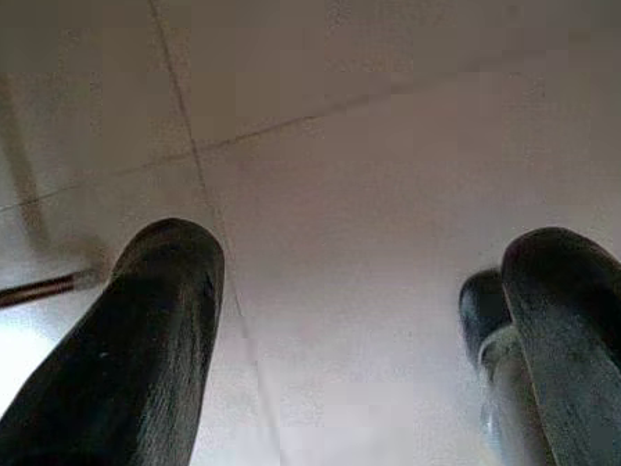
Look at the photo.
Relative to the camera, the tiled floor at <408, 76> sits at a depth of 67.3cm.
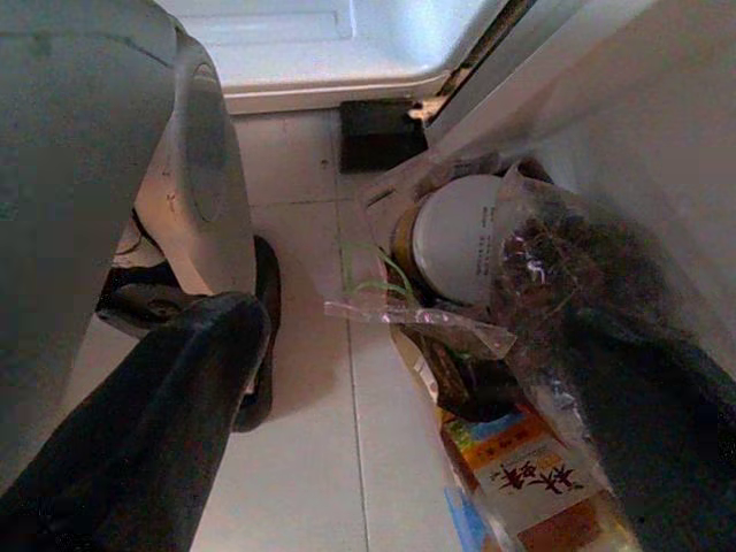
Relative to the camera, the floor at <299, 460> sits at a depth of 51.2cm.
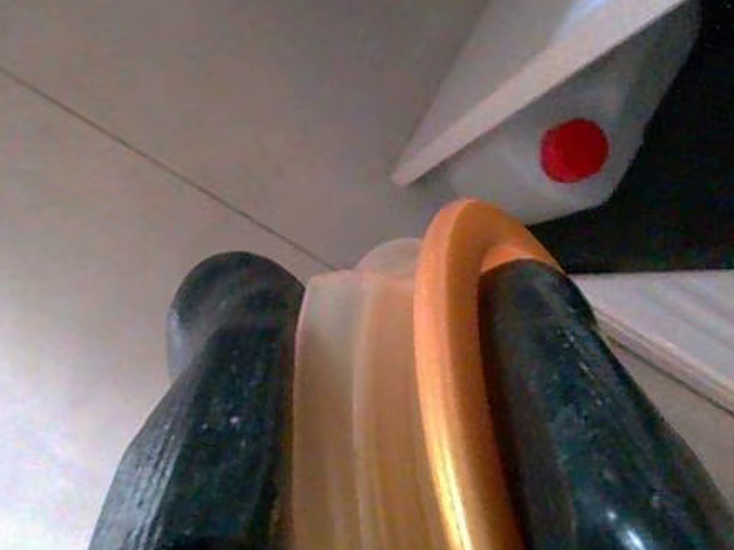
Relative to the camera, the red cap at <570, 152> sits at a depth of 47.0cm.
